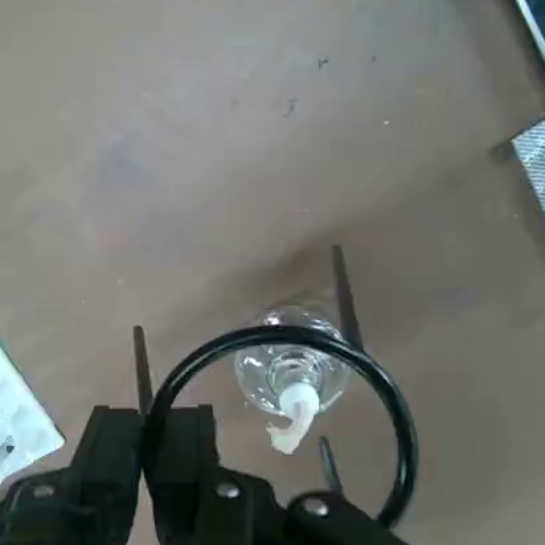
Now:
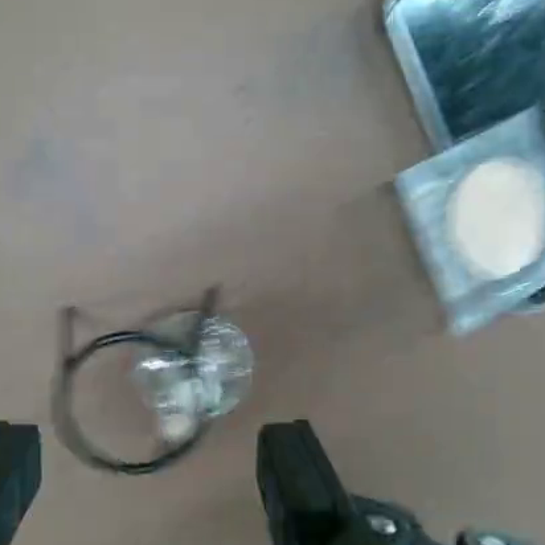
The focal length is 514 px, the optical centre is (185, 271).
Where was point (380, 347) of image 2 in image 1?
[499, 327]
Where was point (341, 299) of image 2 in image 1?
[451, 279]
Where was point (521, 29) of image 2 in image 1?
out of view
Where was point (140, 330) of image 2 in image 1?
[235, 326]
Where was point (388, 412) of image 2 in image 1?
[511, 395]
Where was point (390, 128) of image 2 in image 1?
[502, 82]
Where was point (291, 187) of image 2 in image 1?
[386, 163]
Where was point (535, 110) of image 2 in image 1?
out of view
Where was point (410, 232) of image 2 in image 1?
[531, 198]
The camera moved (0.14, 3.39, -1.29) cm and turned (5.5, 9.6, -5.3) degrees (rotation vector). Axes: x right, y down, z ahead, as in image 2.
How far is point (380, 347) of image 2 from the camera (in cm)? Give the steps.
Same point in image 1: (499, 327)
Lens distortion: small
Without the rotation = (499, 327) rotated by (-5.5, -9.6, 5.3) degrees = (387, 394)
Shift in y = 394 - 347 = 47 px
Pixels from centre = 394 - 271 = 123 px
Depth = (focal length * move down - pixels from centre * move ahead) / shift = (514 * 3.39 - 123 * (-1.29)) / 47 = (1742.46 - (-158.67)) / 47 = 1901.13 / 47 = 40.4 cm
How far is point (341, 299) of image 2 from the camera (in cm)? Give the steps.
Same point in image 1: (451, 279)
Lens distortion: small
Without the rotation = (451, 279) rotated by (-5.5, -9.6, 5.3) degrees = (347, 346)
Shift in y = 346 - 299 = 47 px
Pixels from centre = 346 - 271 = 75 px
Depth = (focal length * move down - pixels from centre * move ahead) / shift = (514 * 3.39 - 75 * (-1.29)) / 47 = (1742.46 - (-96.75)) / 47 = 1839.21 / 47 = 39.1 cm
